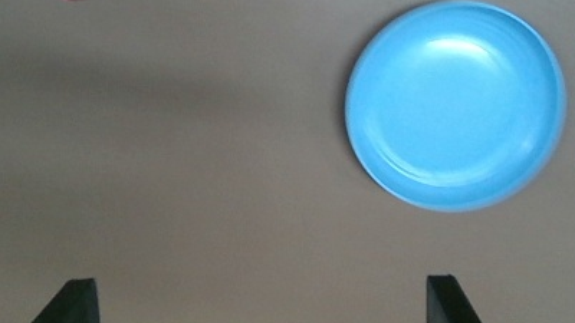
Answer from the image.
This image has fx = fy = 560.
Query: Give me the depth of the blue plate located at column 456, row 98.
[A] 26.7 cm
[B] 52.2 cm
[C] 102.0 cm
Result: B
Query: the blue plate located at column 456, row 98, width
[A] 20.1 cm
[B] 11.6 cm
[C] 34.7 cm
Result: A
